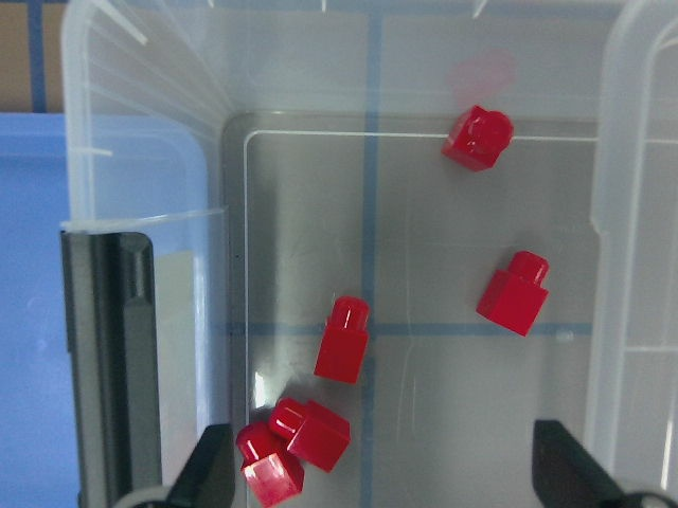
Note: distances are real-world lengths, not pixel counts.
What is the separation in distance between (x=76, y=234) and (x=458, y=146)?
0.776 feet

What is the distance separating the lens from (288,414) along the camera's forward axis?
0.35 m

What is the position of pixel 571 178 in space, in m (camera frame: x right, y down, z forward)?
(0.174, -0.059, 0.371)

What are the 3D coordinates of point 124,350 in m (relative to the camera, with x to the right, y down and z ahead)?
(-0.091, 0.040, 0.206)

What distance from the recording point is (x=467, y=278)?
0.38m

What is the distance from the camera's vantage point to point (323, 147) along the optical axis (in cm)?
36.2

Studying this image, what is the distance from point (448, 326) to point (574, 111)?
18.3 cm

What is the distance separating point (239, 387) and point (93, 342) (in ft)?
0.65

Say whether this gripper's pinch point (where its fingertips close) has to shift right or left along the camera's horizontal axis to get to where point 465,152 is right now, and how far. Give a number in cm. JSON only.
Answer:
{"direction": "right", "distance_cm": 7.1}

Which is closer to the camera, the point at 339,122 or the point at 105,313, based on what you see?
the point at 105,313

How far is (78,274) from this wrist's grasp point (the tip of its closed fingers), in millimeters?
131

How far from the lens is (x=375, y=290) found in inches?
14.87

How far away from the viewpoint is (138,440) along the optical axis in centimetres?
21.3

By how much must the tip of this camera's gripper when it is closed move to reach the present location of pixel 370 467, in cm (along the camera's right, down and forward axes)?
(1.0, 11.2, 23.3)

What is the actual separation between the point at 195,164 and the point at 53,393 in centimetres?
21.7

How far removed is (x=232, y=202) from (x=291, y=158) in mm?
55

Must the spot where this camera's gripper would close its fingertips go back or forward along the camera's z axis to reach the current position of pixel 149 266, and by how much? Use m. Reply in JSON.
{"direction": "forward", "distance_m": 0.047}

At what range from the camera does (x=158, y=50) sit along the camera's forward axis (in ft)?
0.75

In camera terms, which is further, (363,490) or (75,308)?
(363,490)

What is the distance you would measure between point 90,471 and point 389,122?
0.28 m

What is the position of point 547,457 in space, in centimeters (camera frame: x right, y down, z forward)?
(5.6, 5.5, 13.5)

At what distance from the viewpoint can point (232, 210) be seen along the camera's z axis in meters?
0.37

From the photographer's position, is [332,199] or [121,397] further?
[332,199]

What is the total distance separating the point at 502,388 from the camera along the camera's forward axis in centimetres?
39.1

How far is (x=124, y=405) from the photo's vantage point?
20.8 cm
